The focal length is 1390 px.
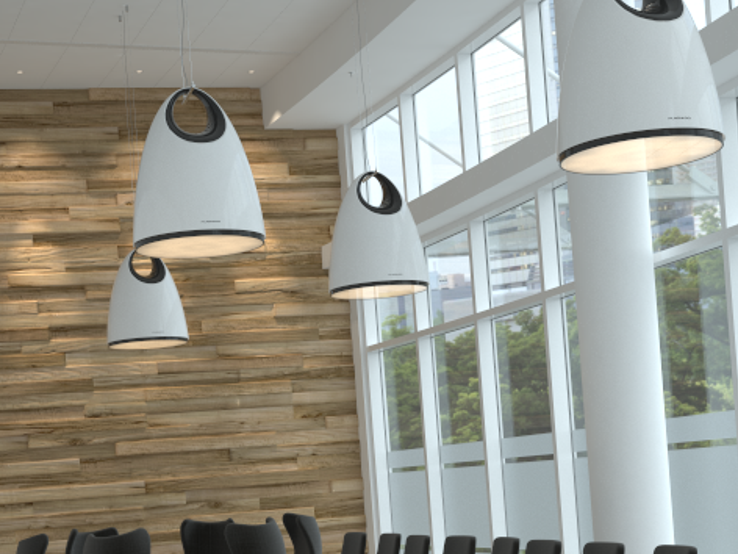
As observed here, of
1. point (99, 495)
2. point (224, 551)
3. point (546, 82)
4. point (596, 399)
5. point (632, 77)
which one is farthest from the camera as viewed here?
point (99, 495)

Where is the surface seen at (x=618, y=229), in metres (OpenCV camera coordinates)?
(2.03, -0.37, 11.61)

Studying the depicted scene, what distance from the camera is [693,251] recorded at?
1160cm

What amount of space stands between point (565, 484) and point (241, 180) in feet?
19.8

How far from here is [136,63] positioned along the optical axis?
17303 millimetres

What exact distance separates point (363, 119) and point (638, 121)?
11.3 m

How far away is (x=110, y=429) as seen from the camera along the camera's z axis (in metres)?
17.5

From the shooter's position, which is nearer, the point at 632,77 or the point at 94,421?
the point at 632,77

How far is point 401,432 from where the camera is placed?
17775 mm

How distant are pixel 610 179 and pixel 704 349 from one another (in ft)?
5.27

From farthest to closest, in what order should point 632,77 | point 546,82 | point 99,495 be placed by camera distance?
point 99,495, point 546,82, point 632,77

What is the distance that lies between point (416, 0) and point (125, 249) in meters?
5.57

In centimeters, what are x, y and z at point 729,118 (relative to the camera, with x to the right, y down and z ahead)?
(279, -120, 1121)

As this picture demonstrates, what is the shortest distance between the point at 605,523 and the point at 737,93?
11.6 ft

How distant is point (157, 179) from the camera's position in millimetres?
9018

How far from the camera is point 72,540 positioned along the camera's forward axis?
50.2 feet

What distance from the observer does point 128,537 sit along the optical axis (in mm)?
13196

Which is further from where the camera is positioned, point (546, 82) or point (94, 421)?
point (94, 421)

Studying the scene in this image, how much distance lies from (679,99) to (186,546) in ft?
33.9

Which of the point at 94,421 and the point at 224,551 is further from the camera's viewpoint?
the point at 94,421

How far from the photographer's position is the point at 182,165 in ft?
29.5

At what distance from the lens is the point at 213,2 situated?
15466mm

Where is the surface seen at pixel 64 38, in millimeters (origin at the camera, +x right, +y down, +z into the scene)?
(-3457, -2675, 16170)
